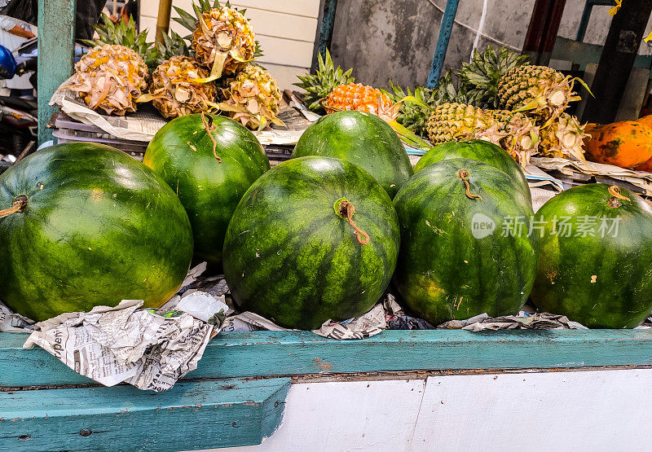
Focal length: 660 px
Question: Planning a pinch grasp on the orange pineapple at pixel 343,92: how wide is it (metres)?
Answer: 0.11 metres

